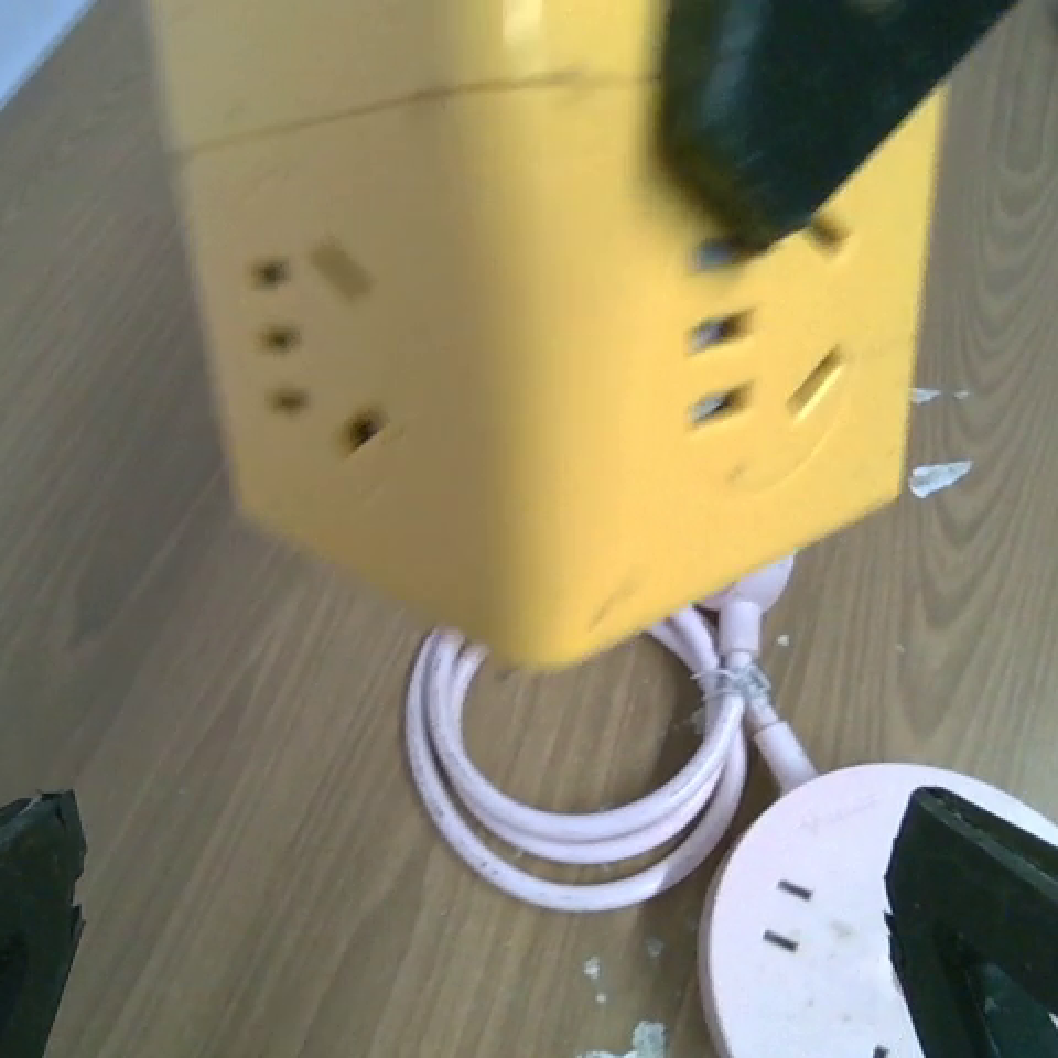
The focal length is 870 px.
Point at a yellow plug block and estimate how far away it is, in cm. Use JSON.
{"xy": [483, 402], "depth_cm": 6.4}
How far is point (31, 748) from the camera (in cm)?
29.2
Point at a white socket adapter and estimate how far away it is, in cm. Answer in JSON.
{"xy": [796, 968], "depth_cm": 20.5}
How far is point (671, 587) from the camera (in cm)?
7.5
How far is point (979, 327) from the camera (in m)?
0.315
